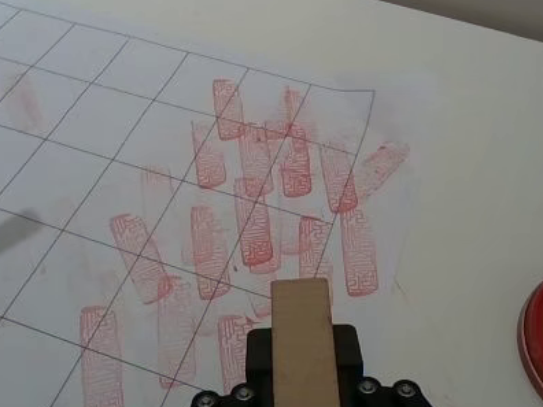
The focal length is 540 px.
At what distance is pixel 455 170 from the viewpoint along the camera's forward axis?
24.4cm

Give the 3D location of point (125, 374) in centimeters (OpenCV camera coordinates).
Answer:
(-5.0, 5.9, 18.7)

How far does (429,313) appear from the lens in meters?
0.207

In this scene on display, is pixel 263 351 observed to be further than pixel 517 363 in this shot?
No

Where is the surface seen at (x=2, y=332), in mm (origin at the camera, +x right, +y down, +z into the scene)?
(-96, 46, 195)

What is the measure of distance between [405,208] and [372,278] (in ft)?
0.123

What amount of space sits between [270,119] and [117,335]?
0.119 m

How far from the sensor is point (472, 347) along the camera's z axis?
7.89 inches

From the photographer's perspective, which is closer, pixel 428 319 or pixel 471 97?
pixel 428 319

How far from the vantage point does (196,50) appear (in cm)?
28.1

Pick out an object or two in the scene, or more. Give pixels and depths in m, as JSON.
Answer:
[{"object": "stamp", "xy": [303, 358], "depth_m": 0.147}]

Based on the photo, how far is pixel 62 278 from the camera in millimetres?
207

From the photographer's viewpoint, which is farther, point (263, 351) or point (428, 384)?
point (428, 384)

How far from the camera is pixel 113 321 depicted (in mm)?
198

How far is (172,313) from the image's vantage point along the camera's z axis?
20.0 cm

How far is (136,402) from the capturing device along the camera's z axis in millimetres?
182

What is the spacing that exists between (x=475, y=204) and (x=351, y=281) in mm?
70

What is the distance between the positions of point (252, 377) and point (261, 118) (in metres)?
0.137
